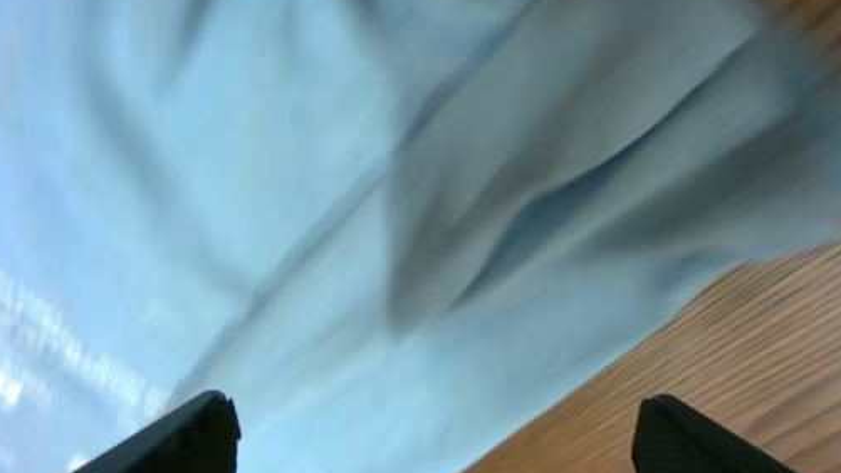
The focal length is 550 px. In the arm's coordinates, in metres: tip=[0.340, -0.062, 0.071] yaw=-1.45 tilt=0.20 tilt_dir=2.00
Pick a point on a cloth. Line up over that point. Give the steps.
Cloth: pixel (336, 168)
Spot straight below the gripper: (486, 217)
Error right in the image ≈ -0.046 m
Error up in the image ≈ 0.012 m
Image right, in the arm's axes = (cos(yaw), sin(yaw)) = (cos(-1.45), sin(-1.45)) = (0.121, -0.993)
Image up, in the arm's axes = (-sin(yaw), cos(yaw)) = (0.993, 0.121)
Move = error right × image right + error up × image up = -0.046 × (0.121, -0.993) + 0.012 × (0.993, 0.121) = (0.006, 0.047) m
New position = tip + move = (0.340, -0.062) + (0.006, 0.047) = (0.346, -0.015) m
Length of the move = √(0.006² + 0.047²) = 0.047 m
Lined up before moving (within 0.02 m)? 0.047 ≥ 0.02, so no
